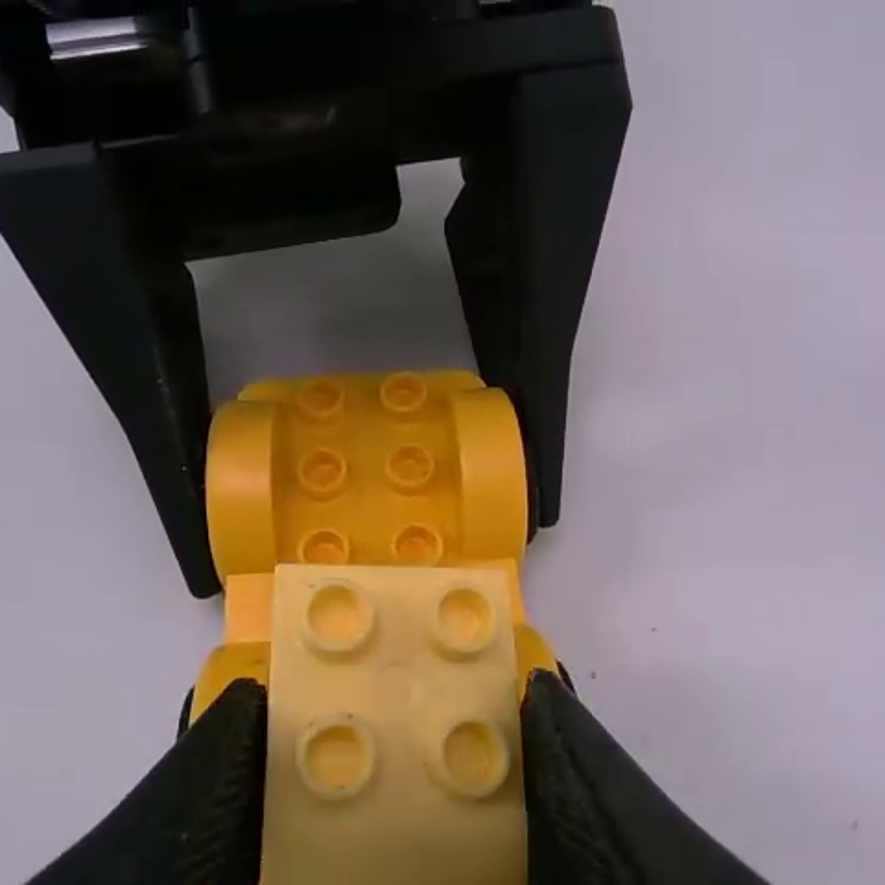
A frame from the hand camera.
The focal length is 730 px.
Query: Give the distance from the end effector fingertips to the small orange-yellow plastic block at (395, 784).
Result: 15 millimetres
